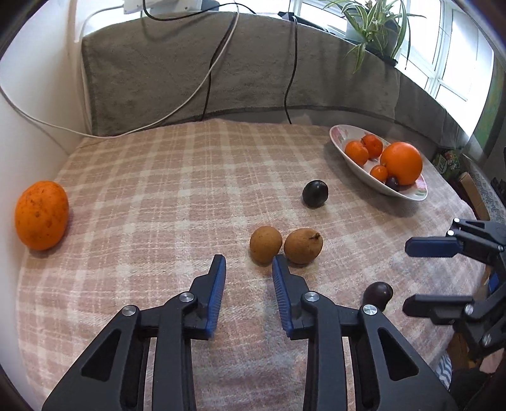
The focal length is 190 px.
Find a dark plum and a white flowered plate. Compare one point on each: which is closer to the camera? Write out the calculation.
Dark plum: at (315, 193), depth ≈ 17.8 cm
White flowered plate: at (344, 133), depth ≈ 27.4 cm
Compare the depths: 17.8 < 27.4
Closer to the camera: dark plum
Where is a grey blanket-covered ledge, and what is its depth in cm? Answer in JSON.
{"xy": [253, 69], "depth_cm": 25.7}
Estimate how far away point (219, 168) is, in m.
0.21
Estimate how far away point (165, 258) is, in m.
0.13
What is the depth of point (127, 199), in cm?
16.7
